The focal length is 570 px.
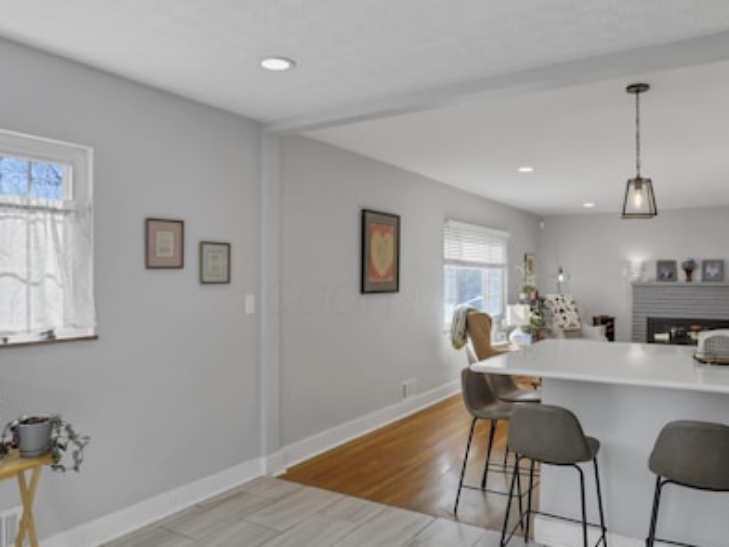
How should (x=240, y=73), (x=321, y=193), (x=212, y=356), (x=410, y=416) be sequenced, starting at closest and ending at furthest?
(x=240, y=73) → (x=212, y=356) → (x=321, y=193) → (x=410, y=416)

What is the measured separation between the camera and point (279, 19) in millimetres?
2400

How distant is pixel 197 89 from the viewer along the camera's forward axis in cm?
330

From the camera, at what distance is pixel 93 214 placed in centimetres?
297

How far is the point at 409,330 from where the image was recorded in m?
5.73

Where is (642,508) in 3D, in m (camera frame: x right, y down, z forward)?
(1.33, 1.12, 2.66)

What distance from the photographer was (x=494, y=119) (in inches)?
155

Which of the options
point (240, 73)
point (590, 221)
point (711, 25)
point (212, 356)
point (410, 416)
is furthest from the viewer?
point (590, 221)

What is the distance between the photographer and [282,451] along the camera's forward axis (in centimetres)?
407

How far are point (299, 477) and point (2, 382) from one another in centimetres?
197

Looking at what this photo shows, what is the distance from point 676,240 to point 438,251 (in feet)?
14.6

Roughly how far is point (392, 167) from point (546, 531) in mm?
3558

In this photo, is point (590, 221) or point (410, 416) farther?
point (590, 221)

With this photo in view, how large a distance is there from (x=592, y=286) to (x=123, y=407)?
784 centimetres

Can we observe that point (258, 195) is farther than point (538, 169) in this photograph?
No

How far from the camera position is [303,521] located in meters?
3.17

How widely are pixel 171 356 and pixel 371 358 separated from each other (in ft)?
7.16

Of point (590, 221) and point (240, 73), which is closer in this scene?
point (240, 73)

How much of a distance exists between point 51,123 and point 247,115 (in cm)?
129

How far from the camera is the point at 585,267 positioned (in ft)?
30.1

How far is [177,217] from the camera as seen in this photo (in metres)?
3.40

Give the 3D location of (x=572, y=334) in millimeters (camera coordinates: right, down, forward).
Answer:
(3063, 908, 8332)

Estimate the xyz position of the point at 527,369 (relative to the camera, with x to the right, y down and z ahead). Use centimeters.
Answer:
(79, 47, 274)
